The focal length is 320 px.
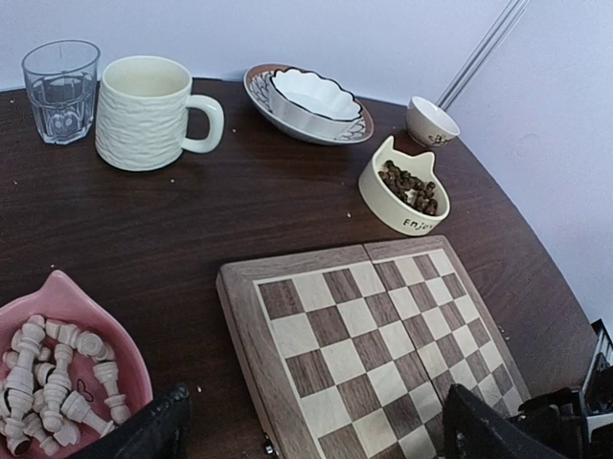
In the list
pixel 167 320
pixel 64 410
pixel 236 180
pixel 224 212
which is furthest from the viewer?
pixel 236 180

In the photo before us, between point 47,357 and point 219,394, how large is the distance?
12.3 cm

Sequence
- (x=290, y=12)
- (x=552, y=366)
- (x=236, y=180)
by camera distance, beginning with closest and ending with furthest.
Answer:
(x=236, y=180)
(x=552, y=366)
(x=290, y=12)

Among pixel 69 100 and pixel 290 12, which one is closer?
pixel 69 100

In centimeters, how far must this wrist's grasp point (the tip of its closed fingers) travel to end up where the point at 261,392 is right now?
12.0

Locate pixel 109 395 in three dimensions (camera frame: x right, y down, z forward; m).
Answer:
(-0.127, 0.096, 0.155)

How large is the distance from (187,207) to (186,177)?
0.041m

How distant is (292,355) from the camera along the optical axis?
22.1cm

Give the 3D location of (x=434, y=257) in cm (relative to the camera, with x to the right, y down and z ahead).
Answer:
(13.8, 2.1, 35.7)

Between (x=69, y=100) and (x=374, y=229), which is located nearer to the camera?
(x=69, y=100)

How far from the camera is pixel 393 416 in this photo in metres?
0.220

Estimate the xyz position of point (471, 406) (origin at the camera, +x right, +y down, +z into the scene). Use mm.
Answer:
(44, 47, 75)

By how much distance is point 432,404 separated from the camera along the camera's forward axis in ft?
0.783

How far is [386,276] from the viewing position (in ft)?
1.001

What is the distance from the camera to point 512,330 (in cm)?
38.3

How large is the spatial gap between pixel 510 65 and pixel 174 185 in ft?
2.677

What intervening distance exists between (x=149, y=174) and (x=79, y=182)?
73 mm

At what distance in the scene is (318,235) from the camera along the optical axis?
0.336 metres

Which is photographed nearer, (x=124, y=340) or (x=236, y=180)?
(x=124, y=340)

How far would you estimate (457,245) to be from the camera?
1.445 feet

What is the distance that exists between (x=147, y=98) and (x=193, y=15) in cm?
24.2

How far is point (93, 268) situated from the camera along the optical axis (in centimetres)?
21.5

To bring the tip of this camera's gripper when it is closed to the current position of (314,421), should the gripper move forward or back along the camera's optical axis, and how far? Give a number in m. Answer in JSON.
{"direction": "forward", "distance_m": 0.104}

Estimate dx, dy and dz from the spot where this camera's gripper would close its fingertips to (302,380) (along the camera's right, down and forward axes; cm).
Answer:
(-1.0, 4.6, 11.9)

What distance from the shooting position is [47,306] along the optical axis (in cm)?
15.4

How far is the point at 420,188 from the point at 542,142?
0.455 meters

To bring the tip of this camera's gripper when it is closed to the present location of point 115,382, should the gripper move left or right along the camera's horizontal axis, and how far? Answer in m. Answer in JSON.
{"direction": "left", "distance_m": 0.125}
